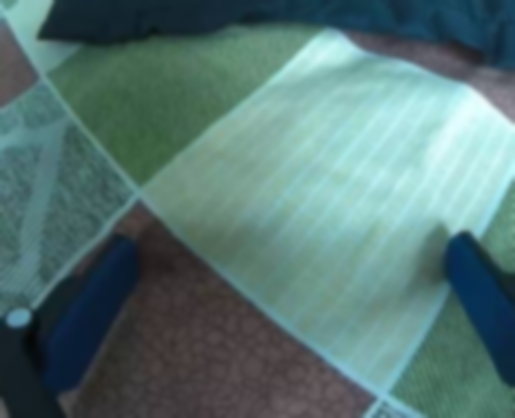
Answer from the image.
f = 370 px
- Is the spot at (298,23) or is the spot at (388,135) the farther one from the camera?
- My answer is the spot at (298,23).
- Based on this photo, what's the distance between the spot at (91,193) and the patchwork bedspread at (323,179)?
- ~8 cm
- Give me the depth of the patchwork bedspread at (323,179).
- Somewhere near 12 cm.
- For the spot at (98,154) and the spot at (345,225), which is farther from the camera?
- Farther: the spot at (98,154)
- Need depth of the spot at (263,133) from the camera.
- 13 cm or so.
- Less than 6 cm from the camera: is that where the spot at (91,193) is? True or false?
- false
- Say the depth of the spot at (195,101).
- About 14 cm.
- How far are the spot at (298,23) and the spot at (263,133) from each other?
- Estimated: 6 cm.
